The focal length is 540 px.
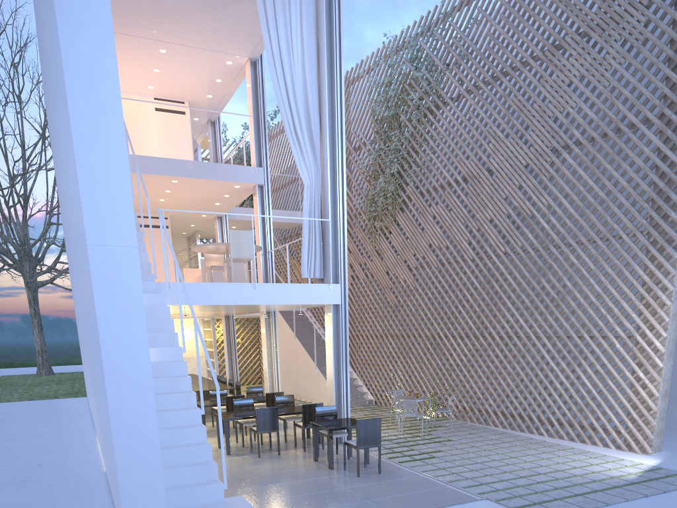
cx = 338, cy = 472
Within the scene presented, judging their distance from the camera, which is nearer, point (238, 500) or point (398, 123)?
point (238, 500)

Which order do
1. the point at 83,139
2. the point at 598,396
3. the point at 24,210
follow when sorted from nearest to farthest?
the point at 83,139
the point at 598,396
the point at 24,210

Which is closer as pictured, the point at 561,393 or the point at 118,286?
the point at 118,286

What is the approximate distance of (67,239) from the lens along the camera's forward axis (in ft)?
20.4

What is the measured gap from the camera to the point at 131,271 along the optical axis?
2.23 m

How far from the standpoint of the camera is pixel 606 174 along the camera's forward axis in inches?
214

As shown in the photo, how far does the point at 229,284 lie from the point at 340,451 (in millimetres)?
1617

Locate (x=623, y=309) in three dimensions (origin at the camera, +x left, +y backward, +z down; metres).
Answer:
(-2.29, -4.37, -1.31)

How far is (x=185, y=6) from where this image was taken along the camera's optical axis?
4.68 metres

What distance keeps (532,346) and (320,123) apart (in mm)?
2653

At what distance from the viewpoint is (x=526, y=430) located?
17.4ft

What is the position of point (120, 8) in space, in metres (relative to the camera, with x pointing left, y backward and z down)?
(1.88, -4.69, -4.00)

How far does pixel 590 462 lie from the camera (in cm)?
415

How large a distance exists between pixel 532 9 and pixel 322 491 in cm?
455

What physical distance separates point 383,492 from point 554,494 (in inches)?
42.0

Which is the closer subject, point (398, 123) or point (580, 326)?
point (580, 326)

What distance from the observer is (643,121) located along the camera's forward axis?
159 inches

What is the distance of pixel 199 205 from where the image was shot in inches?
270

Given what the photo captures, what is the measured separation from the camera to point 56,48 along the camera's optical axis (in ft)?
7.42

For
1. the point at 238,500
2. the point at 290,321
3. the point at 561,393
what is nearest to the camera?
the point at 238,500

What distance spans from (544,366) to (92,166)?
4086 millimetres

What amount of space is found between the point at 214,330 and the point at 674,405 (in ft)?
22.2

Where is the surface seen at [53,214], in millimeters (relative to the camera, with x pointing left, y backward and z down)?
(6354, -12144, -5761)
